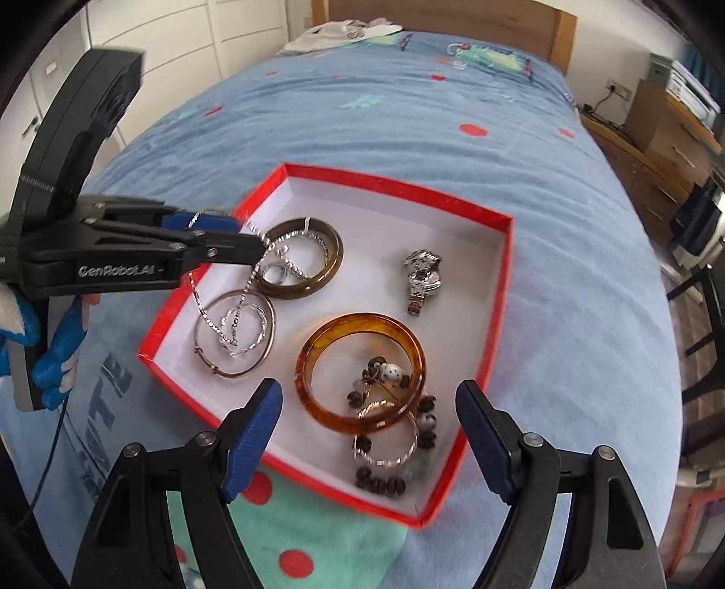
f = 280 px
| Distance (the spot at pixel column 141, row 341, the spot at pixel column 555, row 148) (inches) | 24.2 |
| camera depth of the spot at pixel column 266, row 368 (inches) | 6.7 |
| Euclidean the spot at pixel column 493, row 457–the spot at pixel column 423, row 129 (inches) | 15.6 |
